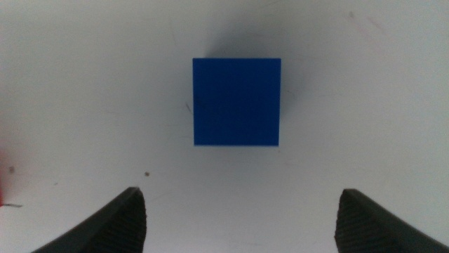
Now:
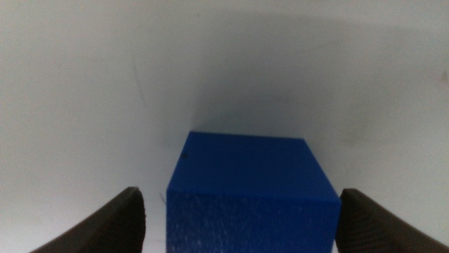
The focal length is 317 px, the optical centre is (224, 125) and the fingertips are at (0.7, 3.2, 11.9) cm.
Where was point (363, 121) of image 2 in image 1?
[307, 46]
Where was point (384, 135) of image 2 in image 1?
[322, 54]
